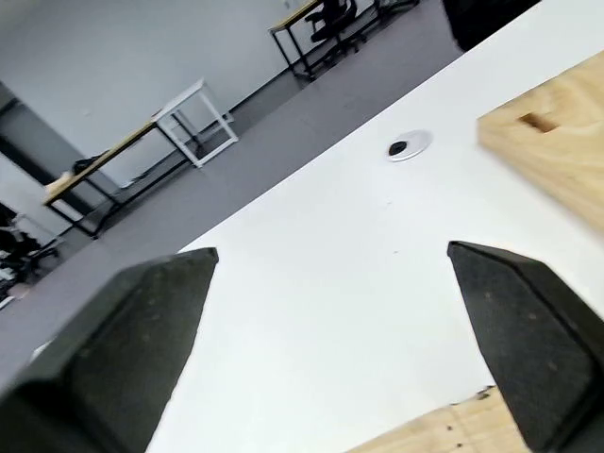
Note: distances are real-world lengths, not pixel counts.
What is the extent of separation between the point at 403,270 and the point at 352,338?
7.7 cm

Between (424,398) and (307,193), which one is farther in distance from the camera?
(307,193)

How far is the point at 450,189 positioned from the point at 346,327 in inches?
7.07

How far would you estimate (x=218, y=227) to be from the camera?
0.524 metres

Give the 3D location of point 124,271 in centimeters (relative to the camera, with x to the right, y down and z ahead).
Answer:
(-4.5, 0.7, 6.8)

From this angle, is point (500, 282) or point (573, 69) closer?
point (500, 282)

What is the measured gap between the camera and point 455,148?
0.339 meters

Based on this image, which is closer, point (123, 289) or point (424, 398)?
point (123, 289)

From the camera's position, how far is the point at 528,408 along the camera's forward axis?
0.203 feet

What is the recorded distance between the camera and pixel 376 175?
15.23 inches

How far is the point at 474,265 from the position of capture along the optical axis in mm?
80

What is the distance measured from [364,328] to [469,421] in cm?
9.4

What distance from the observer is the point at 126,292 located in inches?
2.40

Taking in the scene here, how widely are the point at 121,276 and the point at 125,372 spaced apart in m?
0.021

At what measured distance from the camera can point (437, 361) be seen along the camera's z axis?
195mm

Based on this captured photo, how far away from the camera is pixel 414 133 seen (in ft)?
1.336

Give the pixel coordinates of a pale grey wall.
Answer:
[114, 57]

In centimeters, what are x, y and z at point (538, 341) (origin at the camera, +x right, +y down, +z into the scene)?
(4.6, 2.0, 5.9)
